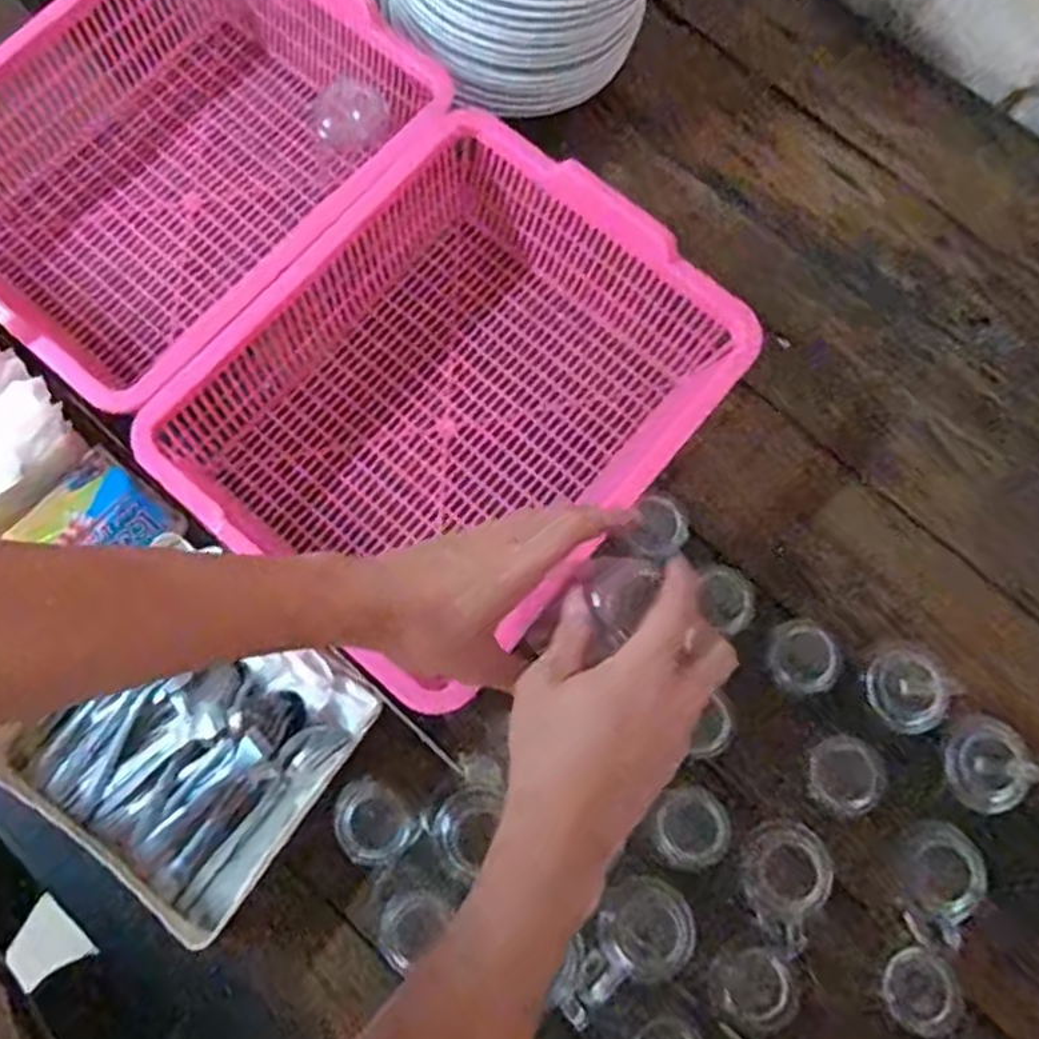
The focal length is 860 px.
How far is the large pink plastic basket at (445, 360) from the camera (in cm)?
67.3
